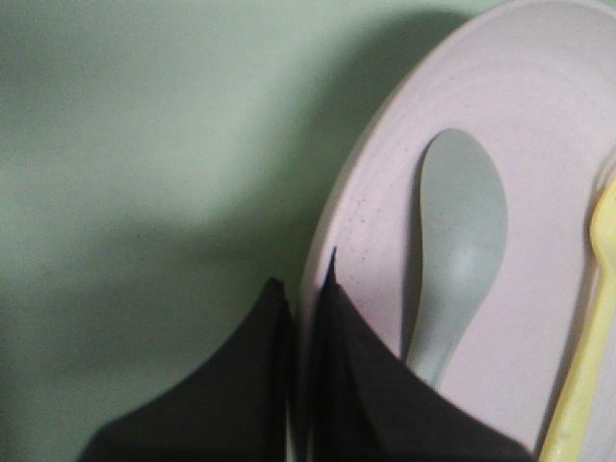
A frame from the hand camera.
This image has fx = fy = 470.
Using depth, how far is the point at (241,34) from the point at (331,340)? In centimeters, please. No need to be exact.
Roughly 10 centimeters in a straight line.

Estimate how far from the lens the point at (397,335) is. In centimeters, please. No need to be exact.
16 centimeters.

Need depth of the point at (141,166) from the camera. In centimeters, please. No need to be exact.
The depth is 13 centimeters.

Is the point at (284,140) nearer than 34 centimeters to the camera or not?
Yes

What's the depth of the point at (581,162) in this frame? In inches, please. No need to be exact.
It's roughly 8 inches from the lens.

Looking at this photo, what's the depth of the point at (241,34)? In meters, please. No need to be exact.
0.15 meters or so.

